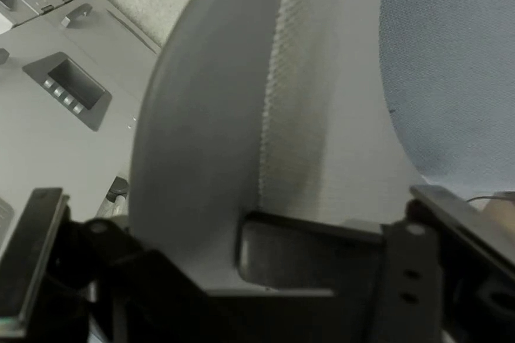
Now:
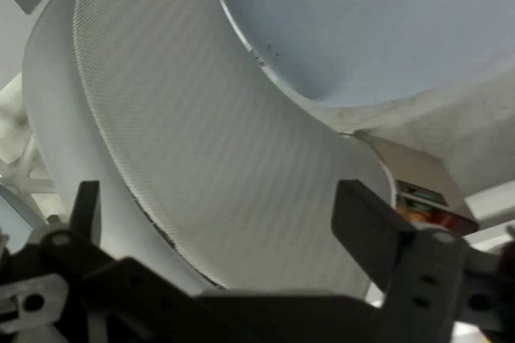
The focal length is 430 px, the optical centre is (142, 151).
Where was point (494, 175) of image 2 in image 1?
out of view
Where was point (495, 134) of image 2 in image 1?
out of view
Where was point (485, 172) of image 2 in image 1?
out of view
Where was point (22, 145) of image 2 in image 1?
hidden
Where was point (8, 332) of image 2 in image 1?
on the gripper
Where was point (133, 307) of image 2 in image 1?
on the gripper
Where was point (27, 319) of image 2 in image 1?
on the gripper
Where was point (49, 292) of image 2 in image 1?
on the gripper
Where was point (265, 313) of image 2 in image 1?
on the gripper
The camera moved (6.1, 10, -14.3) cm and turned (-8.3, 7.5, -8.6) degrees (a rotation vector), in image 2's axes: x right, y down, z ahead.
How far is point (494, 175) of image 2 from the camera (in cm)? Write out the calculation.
In image 1: out of view, so can't triangulate
Depth ≈ 125.4 cm
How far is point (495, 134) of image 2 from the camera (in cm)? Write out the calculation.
In image 1: out of view, so can't triangulate
Depth ≈ 119.3 cm
